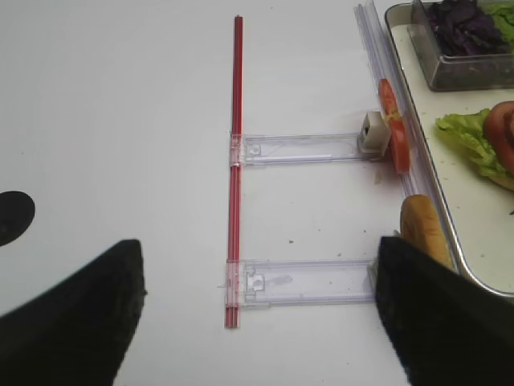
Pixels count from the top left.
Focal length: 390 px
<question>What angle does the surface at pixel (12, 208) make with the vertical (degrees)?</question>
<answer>Around 90°</answer>
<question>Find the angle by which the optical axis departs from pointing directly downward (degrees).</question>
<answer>Around 31°</answer>
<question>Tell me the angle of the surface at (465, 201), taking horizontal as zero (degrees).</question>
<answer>Around 0°</answer>
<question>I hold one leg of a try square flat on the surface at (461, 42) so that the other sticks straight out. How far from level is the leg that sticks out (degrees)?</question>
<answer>Around 86°</answer>
